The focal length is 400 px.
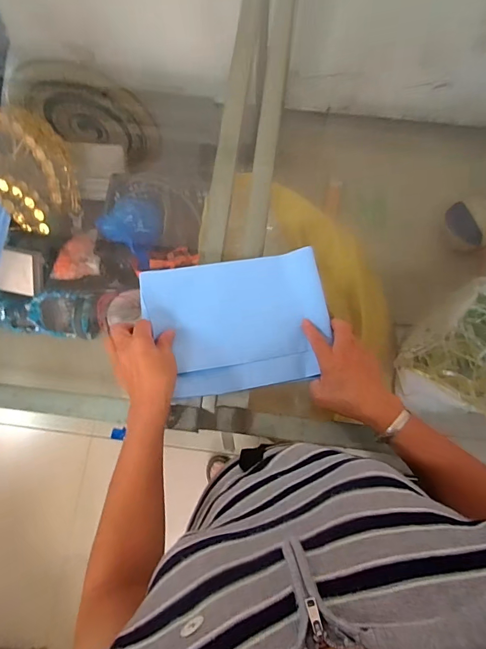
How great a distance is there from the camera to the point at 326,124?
1.929m

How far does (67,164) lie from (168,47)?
71.0 cm

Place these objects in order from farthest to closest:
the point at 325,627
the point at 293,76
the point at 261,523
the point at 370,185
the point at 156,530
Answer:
the point at 370,185, the point at 293,76, the point at 156,530, the point at 261,523, the point at 325,627

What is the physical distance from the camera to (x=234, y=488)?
48.3 cm

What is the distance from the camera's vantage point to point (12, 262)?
1441 millimetres

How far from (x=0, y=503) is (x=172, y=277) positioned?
69.06 inches

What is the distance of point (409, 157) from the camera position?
1.966 meters

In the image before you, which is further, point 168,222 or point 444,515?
point 168,222

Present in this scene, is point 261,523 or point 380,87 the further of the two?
point 380,87

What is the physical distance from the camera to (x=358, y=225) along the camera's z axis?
2.048 metres

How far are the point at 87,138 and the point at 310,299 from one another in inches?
76.01

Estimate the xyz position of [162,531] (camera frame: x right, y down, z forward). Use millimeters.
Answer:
(-98, 252, 490)

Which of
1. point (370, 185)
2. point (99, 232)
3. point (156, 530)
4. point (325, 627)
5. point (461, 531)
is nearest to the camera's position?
point (325, 627)

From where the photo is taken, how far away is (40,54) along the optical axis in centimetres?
179.2

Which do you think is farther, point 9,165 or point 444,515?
point 9,165

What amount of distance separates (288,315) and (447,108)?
1568 mm

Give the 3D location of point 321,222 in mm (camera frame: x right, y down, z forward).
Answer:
(164, -213, 845)

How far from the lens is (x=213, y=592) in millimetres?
298

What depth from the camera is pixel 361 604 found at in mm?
249

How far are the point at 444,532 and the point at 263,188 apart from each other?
620mm

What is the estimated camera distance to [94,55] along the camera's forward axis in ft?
5.652

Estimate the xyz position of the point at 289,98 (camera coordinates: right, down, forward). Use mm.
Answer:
(197, -970, 1726)

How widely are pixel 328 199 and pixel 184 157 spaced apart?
84.4cm
